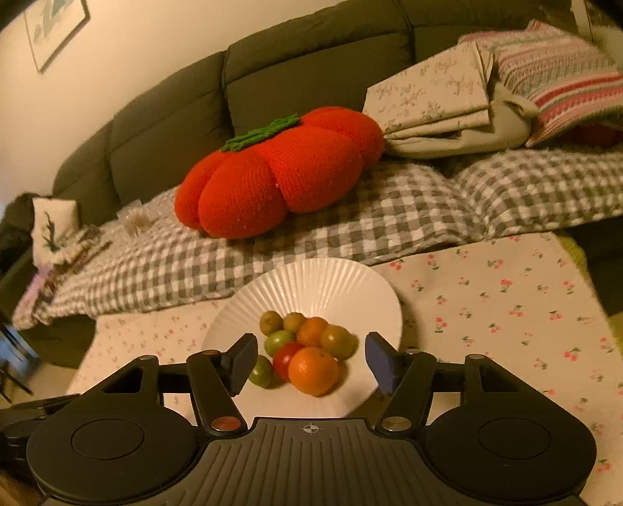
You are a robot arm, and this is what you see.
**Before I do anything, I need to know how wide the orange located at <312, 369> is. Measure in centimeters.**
approximately 4.1 cm

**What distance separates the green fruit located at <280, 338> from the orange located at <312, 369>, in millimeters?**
approximately 76 mm

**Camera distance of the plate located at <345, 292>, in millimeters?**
approximately 318 mm

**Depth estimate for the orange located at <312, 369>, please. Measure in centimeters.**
approximately 22.6 cm

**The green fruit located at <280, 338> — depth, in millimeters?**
approximately 293 mm

